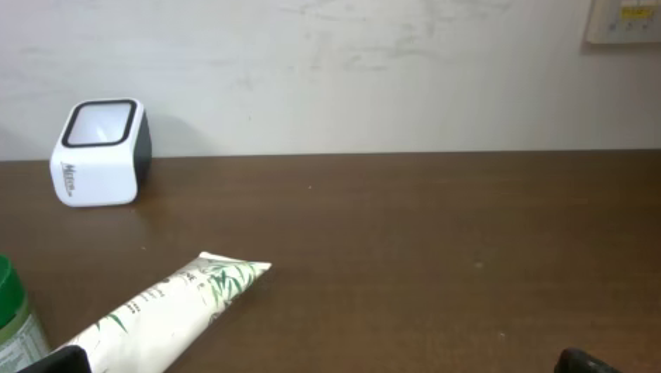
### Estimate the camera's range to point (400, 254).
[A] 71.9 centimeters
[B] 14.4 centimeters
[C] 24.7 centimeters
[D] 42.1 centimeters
D

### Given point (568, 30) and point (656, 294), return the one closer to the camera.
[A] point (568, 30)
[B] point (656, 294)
B

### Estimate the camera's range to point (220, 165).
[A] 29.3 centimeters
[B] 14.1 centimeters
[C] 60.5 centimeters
C

